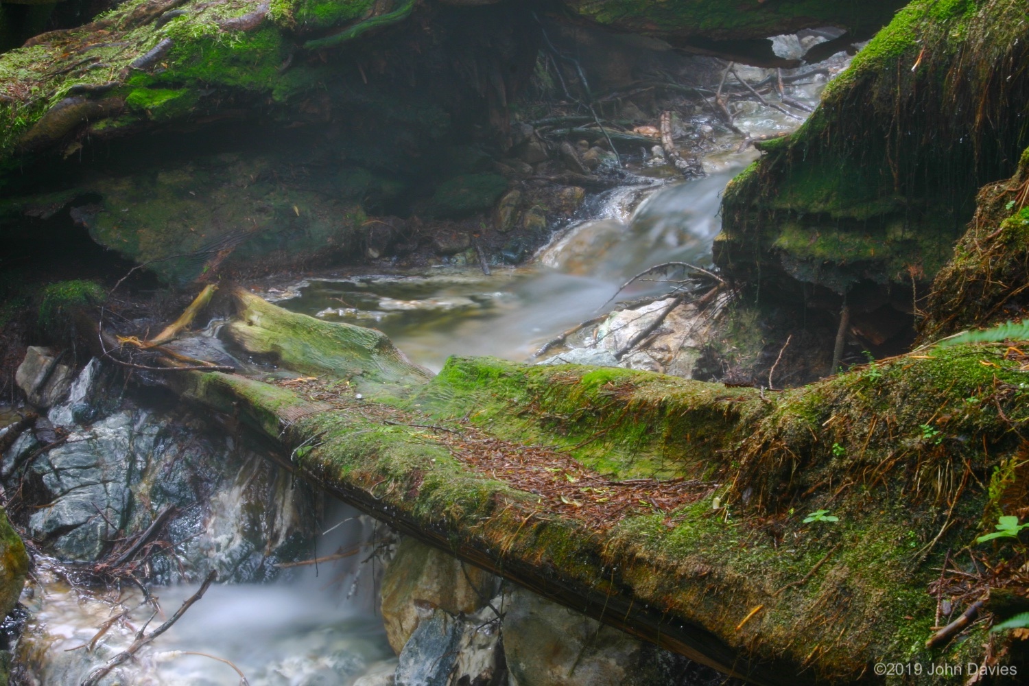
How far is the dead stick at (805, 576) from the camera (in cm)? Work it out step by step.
Endpoints: (774, 596), (840, 545)
True size: about 29.8 cm
Size in the image = sqrt((840 - 774)^2 + (596 - 545)^2) = 83 px
Focal length: about 680 px
Depth = focal length * true size / size in the image = 680 * 29.8 / 83 = 244.1 cm
